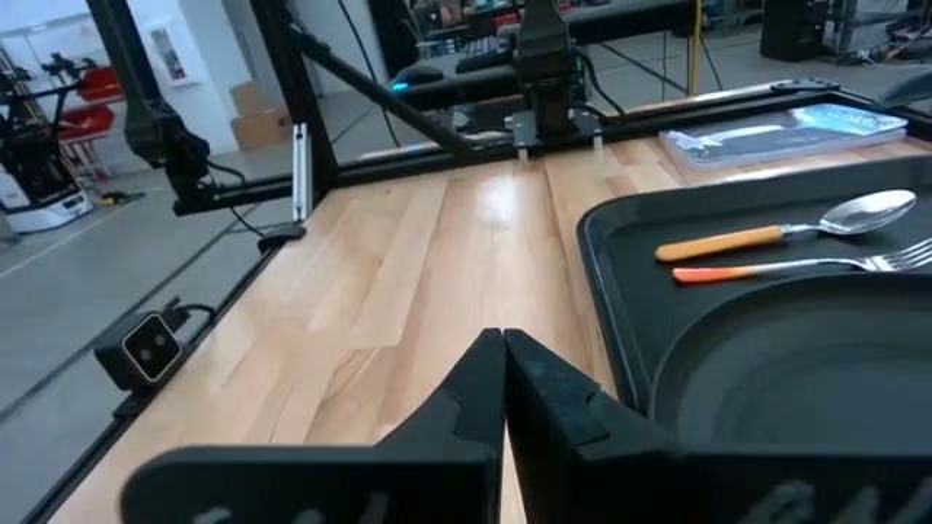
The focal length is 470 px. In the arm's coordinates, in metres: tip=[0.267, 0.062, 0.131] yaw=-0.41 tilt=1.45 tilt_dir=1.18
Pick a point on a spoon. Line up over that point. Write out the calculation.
Spoon: pixel (787, 232)
Spot straight below the gripper: below the image
Offset right in the image ≈ 0.234 m
Offset up in the image ≈ 0.264 m
Image right, in the arm's axes = (cos(yaw), sin(yaw)) = (cos(-0.41), sin(-0.41)) = (0.917, -0.399)
Image up, in the arm's axes = (-sin(yaw), cos(yaw)) = (0.399, 0.917)
Move = offset right × image right + offset up × image up = 0.234 × (0.917, -0.399) + 0.264 × (0.399, 0.917) = (0.320, 0.149) m
New position = tip + move = (0.267, 0.062) + (0.320, 0.149) = (0.587, 0.211) m
Distance to move = √(0.320² + 0.149²) = 0.353 m
Lined up before the move (within 0.02 m)? 0.353 ≥ 0.02, so no
